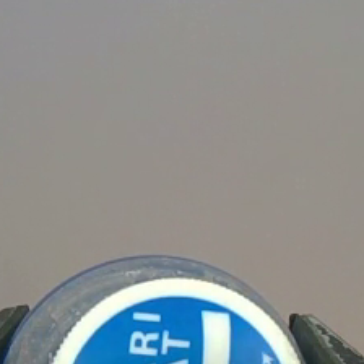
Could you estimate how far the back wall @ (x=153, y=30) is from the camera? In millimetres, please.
394
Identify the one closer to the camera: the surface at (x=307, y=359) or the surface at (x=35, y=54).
surface at (x=307, y=359)
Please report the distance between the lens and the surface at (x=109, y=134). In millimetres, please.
415
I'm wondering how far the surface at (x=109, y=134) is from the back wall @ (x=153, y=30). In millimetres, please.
71
